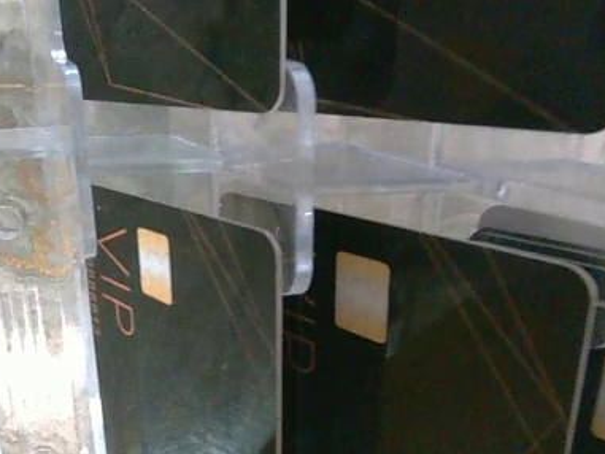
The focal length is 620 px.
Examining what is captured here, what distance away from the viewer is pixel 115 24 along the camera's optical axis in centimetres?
8.8

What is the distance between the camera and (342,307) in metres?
0.08

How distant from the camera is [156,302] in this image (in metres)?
0.09

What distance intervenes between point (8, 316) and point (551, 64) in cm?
12.1

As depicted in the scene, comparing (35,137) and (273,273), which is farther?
(35,137)

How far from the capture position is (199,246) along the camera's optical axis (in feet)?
0.28

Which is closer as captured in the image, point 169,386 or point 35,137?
point 169,386

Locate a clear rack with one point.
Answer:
(2, 215)

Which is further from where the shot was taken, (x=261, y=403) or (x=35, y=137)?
(x=35, y=137)

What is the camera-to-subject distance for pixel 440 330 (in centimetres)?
7.2

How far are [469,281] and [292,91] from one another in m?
0.03

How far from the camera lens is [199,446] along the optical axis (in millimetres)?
94

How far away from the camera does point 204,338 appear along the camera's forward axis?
88mm

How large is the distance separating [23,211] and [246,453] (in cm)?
7.7

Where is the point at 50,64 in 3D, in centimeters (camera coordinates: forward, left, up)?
(12.4, 5.1, 3.3)

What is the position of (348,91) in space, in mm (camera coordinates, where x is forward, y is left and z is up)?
(75, -5, 16)

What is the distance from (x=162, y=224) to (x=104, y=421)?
48 mm

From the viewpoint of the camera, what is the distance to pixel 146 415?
102 mm

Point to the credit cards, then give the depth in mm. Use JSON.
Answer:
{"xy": [429, 375], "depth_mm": 74}
